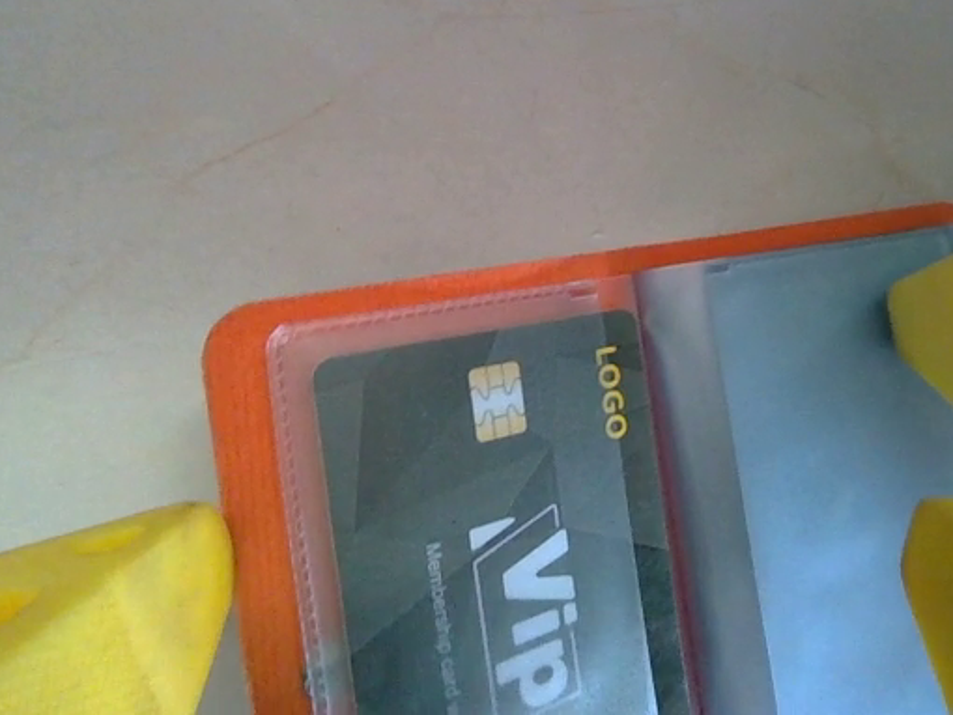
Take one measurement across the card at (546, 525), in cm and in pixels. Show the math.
True span ≈ 5.1 cm
Opposite edges: (336, 553), (662, 510)
Span in the image = sqrt((662 - 336)^2 + (553 - 510)^2) = 329 px
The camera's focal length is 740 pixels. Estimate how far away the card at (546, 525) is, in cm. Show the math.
Distance from the camera = focal length * true span / span in the image = 740 * 5.1 / 329 = 11.5 cm
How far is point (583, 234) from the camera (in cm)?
13.5
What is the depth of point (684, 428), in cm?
12.4
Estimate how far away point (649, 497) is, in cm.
11.9
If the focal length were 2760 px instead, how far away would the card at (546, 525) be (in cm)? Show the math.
Distance from the camera = focal length * true span / span in the image = 2760 * 5.1 / 329 = 42.8 cm
